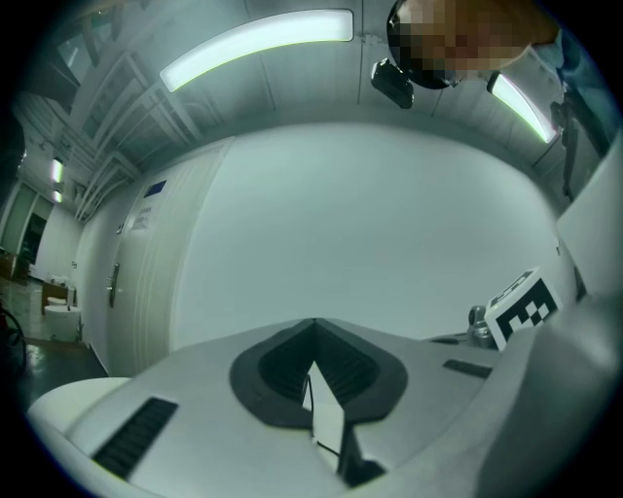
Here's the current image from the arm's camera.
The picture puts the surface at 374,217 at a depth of 504 millimetres.
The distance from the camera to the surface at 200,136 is 840 millimetres.
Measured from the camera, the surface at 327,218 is 519 millimetres away.
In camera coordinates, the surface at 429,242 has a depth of 453 millimetres.
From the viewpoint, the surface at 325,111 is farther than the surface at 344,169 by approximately 212 millimetres.
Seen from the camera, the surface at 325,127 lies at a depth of 724 millimetres.
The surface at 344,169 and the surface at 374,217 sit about 263 millimetres from each other.
